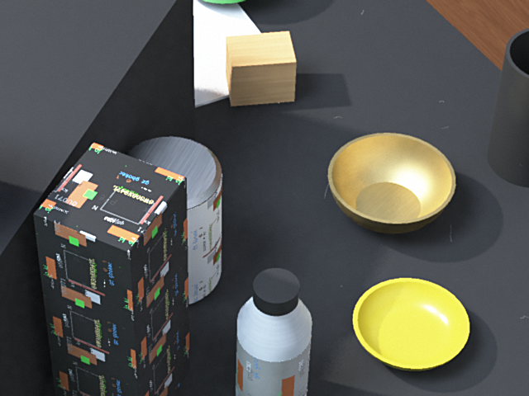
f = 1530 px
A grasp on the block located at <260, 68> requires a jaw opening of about 6 centimeters.
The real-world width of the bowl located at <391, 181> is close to 10 centimeters.
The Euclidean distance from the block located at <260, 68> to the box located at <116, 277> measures 37 centimeters.
